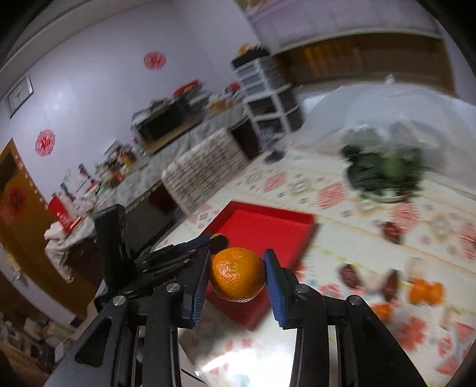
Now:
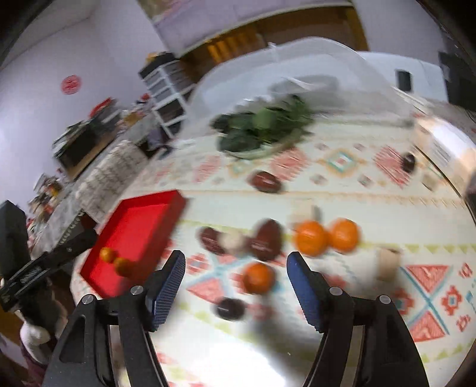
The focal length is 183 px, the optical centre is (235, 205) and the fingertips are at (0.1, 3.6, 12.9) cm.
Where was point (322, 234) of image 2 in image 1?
[426, 290]
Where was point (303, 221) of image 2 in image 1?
[417, 277]
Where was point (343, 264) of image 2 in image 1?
[428, 312]
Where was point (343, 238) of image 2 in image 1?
[435, 295]
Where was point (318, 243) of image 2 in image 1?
[422, 296]
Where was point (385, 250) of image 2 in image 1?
[452, 309]
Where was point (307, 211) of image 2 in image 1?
[420, 270]
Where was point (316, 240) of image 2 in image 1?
[422, 293]
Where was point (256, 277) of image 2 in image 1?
[380, 313]
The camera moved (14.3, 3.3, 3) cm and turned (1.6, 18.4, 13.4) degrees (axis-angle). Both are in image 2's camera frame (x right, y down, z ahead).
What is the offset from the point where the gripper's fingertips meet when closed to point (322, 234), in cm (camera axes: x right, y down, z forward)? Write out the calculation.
Match in image 1: (426, 290)
Lens distortion: too large to triangulate
Depth ≈ 16.0 cm
Right of the camera ≈ 8.3 cm
Down from the camera ≈ 2.7 cm
From the fingertips = (right, down, depth) - fingertips = (8.3, 2.7, 16.0) - (0.1, 3.6, 12.9) = (8.2, -0.9, 3.1) cm
Would the fingertips close on that exact spot? no
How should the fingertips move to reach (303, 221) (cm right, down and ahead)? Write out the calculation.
Match in image 1: (417, 277)
Lens distortion: too large to triangulate
Depth ≈ 18.4 cm
Right of the camera ≈ 7.3 cm
Down from the camera ≈ 1.6 cm
From the fingertips = (right, down, depth) - fingertips = (7.3, 1.6, 18.4) - (0.1, 3.6, 12.9) = (7.2, -2.0, 5.5) cm
Would the fingertips close on that exact spot? no
